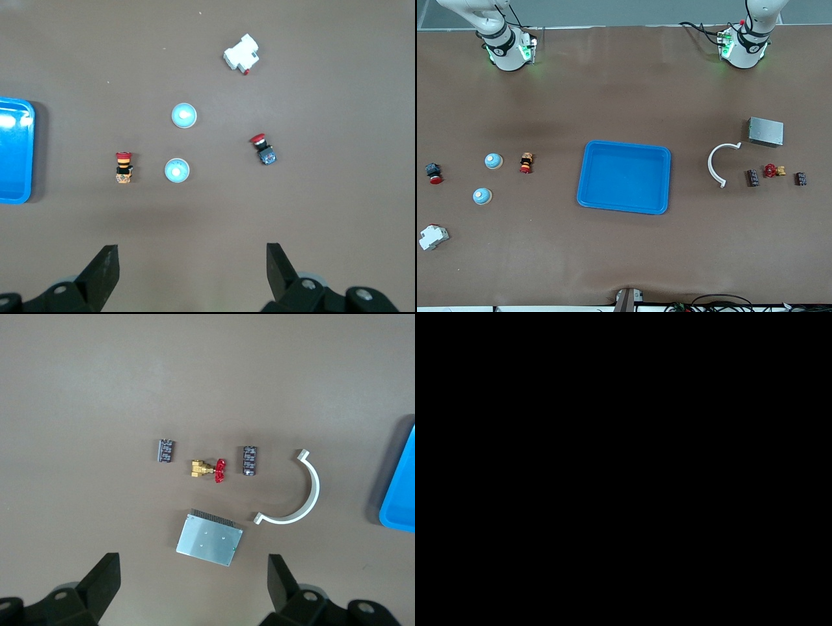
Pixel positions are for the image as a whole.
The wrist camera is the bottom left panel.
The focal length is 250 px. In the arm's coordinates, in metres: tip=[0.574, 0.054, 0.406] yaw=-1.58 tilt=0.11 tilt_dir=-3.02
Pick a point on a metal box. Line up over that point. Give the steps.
Metal box: pixel (208, 538)
Going straight down, the gripper lands at: (202, 466)
Offset right in the picture ≈ 0.012 m
Offset up in the picture ≈ -0.163 m
Picture right, in the arm's axes = (cos(yaw), sin(yaw)) = (cos(-1.58), sin(-1.58)) = (-0.009, -1.000)
Picture up, in the arm's axes = (-sin(yaw), cos(yaw)) = (1.000, -0.009)
Move = offset right · picture right + offset up · picture up = 0.012 · (-0.009, -1.000) + (-0.163) · (1.000, -0.009) = (-0.163, -0.011) m
Target = tip + move = (0.574, 0.054) + (-0.163, -0.011) = (0.411, 0.043) m
Length of the move = √((-0.163)² + (-0.011)²) = 0.163 m
Already lined up (within 0.02 m)? 0.163 ≥ 0.02, so no
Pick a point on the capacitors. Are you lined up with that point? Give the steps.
Capacitors: pixel (166, 450)
Going straight down, the gripper lands at: (202, 466)
Offset right in the picture ≈ -0.073 m
Offset up in the picture ≈ 0.036 m
Picture right, in the arm's axes = (cos(yaw), sin(yaw)) = (cos(-1.58), sin(-1.58)) = (-0.009, -1.000)
Picture up, in the arm's axes = (-sin(yaw), cos(yaw)) = (1.000, -0.009)
Move = offset right · picture right + offset up · picture up = -0.073 · (-0.009, -1.000) + 0.036 · (1.000, -0.009) = (0.037, 0.073) m
Target = tip + move = (0.574, 0.054) + (0.037, 0.073) = (0.611, 0.127) m
Length of the move = √(0.037² + 0.073²) = 0.082 m
Lined up (within 0.02 m)? 0.082 ≥ 0.02, so no
